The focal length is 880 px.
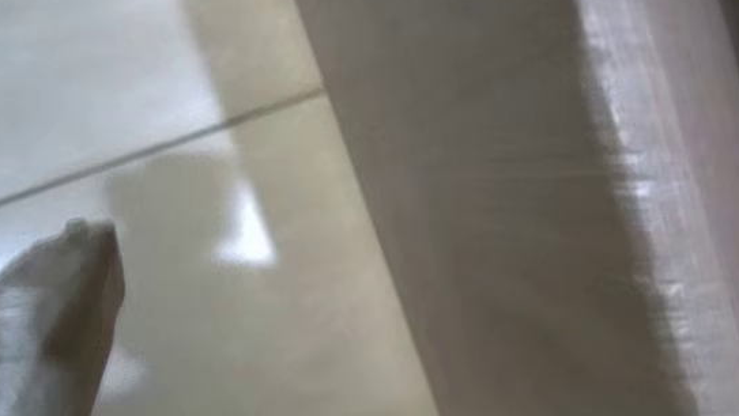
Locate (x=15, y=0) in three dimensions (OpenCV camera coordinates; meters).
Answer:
(-0.185, -0.107, 0.478)

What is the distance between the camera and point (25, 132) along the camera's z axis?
48.1cm

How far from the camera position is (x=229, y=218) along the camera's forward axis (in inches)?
19.04

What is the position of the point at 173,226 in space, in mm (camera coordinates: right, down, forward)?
(-107, 11, 484)

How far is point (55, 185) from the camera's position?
48.2 cm

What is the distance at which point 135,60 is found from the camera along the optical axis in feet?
1.573

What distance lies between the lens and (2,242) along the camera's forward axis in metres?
0.487

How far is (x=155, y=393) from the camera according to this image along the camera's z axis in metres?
0.489

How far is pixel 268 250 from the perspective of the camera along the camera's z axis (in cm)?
48.5

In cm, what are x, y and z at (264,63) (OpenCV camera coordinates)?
(-5.6, -7.6, 48.1)

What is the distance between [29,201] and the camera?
19.01 inches

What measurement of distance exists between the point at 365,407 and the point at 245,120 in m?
0.173

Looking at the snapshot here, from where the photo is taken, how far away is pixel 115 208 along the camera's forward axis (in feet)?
1.586
